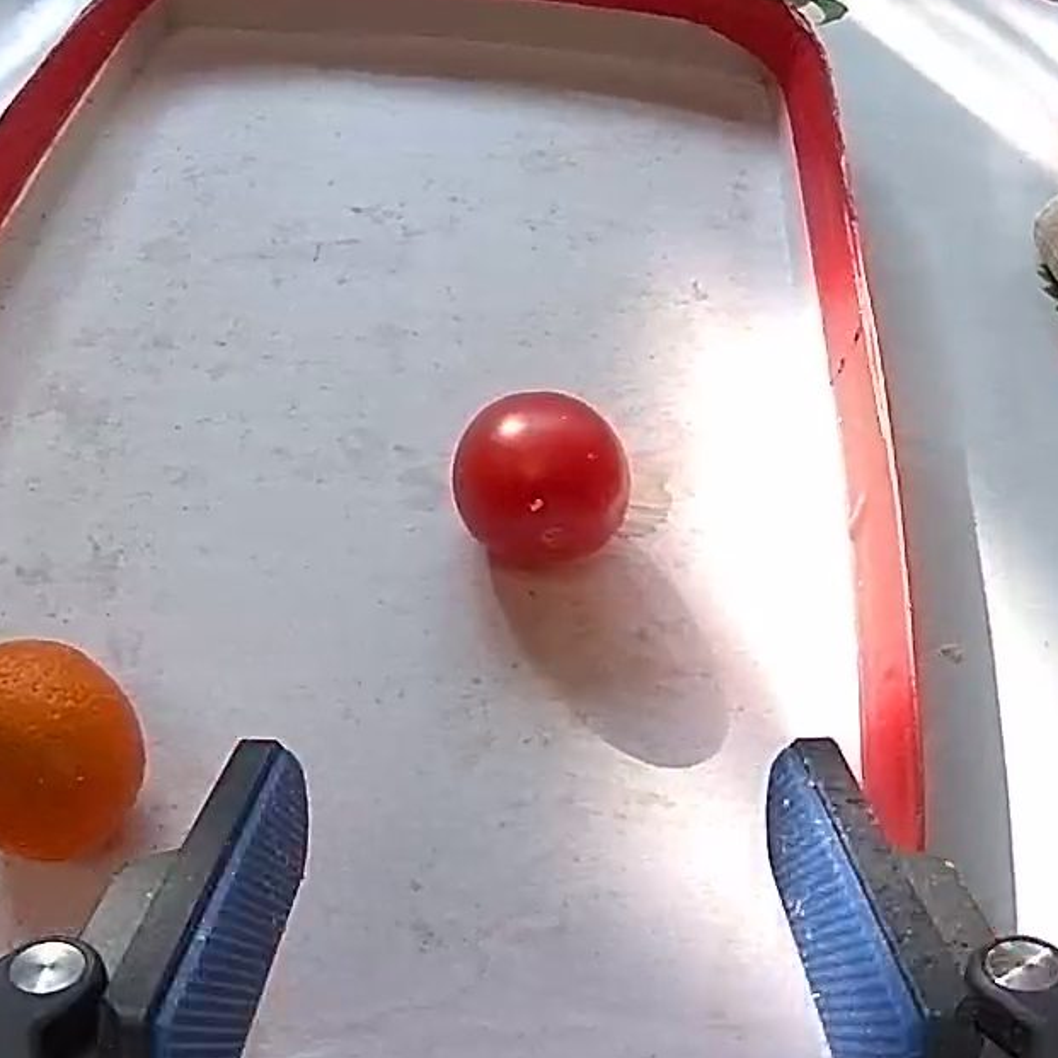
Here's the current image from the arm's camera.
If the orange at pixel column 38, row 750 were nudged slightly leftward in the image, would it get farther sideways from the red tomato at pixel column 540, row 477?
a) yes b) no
a

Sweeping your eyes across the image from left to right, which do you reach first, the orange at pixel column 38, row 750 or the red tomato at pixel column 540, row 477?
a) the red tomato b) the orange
b

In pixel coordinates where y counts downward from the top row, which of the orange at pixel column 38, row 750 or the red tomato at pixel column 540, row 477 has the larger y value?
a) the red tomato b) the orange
b

